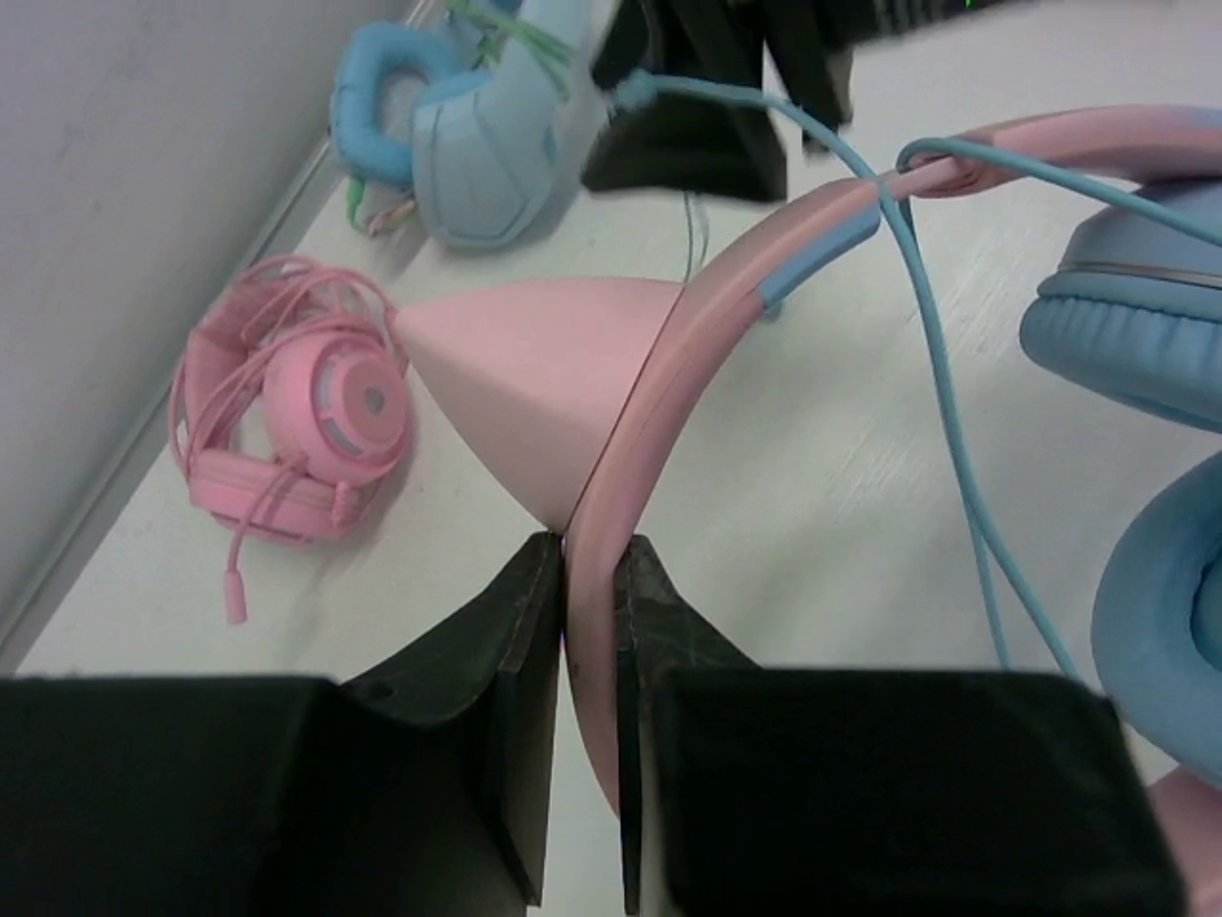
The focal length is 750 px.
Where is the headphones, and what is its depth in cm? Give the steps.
Location: (291, 335)
Edges: (181, 466), (407, 389)
Apparent size = sqrt((407 - 181)**2 + (466 - 389)**2) = 239 px
Actual size ~ 15.1 cm
Distance = focal length * actual size / apparent size = 750 * 15.1 / 239 = 47.4 cm
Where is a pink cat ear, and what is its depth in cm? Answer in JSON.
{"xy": [531, 363], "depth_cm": 12.0}
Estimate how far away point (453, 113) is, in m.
0.438
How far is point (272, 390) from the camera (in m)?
0.440
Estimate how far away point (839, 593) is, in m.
0.437
